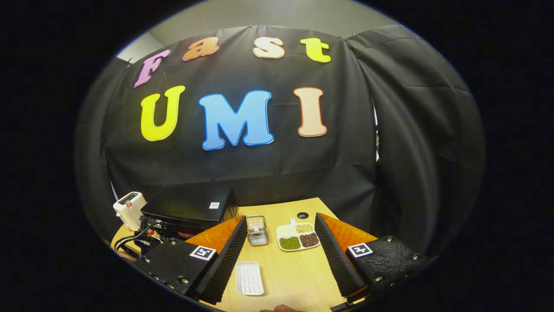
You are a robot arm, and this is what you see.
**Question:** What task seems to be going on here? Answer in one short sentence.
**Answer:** The gripper seems to be about to handle the food containers on the table.

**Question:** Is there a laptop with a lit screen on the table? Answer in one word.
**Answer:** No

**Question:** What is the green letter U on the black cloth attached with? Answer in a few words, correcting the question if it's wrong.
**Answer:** The U is yellow; its fastening isn't visible.

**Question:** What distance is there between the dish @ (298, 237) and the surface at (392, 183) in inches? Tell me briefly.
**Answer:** Looks like 22.9 in.

